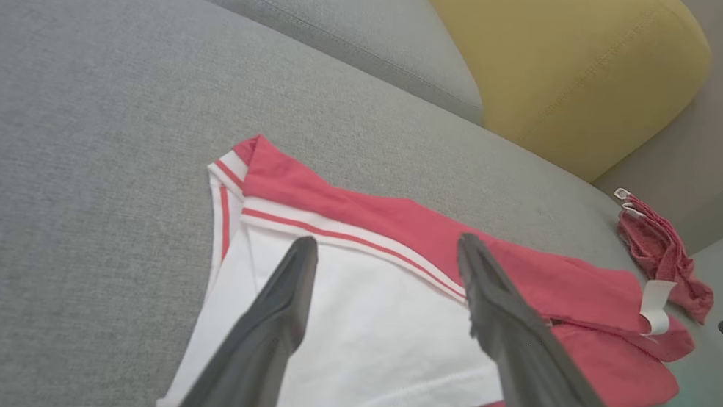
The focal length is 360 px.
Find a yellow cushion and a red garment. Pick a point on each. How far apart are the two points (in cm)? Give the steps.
Yellow cushion: pixel (582, 43), depth ≈ 64.4 cm
Red garment: pixel (647, 233), depth ≈ 50.3 cm
Difference in the image plane ≈ 34.0 cm
Depth difference = 64.4 − 50.3 = 14.1 cm
Straight-line distance = √(difference in the image plane² + depth difference²) = √(34.0² + 14.1²) = 36.8 cm
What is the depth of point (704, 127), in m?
0.70
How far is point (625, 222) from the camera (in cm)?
51.7
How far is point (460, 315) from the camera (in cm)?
21.2
